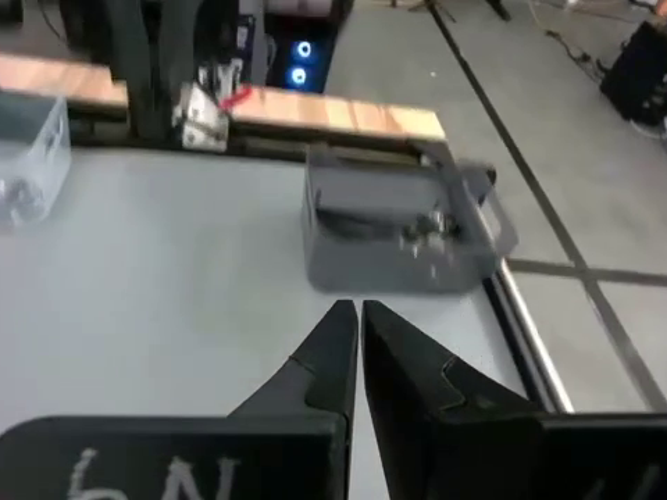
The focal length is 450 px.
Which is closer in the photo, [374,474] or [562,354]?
[374,474]

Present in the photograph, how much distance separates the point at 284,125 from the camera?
1.908ft

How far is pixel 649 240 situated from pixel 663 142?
1142 millimetres

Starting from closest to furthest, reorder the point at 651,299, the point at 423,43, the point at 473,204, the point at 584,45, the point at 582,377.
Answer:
the point at 473,204
the point at 582,377
the point at 651,299
the point at 423,43
the point at 584,45

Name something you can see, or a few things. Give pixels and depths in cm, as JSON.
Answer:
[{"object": "grey bin", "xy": [403, 271], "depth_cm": 42.0}]

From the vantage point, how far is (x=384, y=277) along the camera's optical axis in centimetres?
42.3

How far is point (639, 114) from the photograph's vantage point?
2.868m

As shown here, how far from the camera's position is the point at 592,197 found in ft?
7.304

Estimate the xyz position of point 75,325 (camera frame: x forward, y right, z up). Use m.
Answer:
(0.359, -0.209, -0.061)

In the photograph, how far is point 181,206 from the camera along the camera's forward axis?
1.551 ft

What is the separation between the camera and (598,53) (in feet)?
11.718

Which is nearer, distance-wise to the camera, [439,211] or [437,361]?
[437,361]

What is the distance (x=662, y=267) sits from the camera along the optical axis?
196.7 cm

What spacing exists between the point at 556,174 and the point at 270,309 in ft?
7.499

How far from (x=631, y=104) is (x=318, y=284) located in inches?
127.68

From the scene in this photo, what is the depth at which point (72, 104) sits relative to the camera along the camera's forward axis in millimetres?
521

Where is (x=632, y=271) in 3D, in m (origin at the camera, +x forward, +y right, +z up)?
(1.909, 1.263, -0.091)

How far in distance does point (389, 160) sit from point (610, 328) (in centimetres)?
147.4
